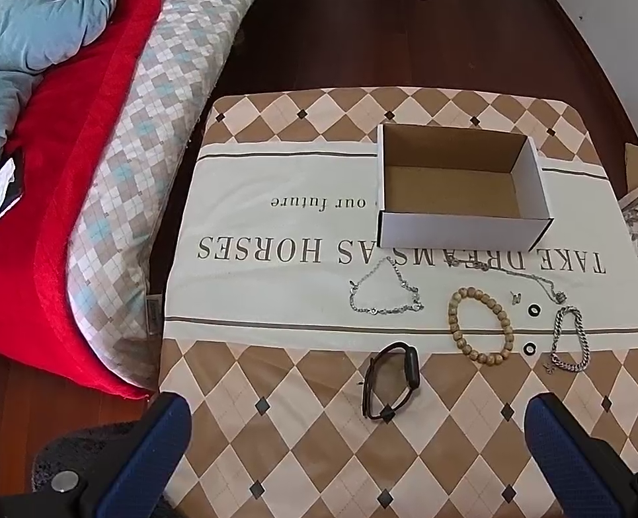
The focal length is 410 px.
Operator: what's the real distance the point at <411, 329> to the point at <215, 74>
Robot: The segment joining the point at <411, 329> and the point at <215, 74> has a length of 0.583 meters.
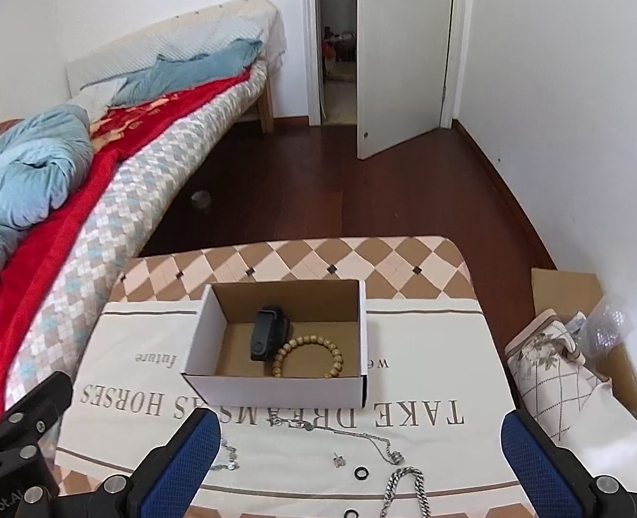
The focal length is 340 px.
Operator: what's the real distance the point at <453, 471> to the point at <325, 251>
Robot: The segment joining the point at <453, 471> and the point at <325, 251> has a length of 0.354 meters.
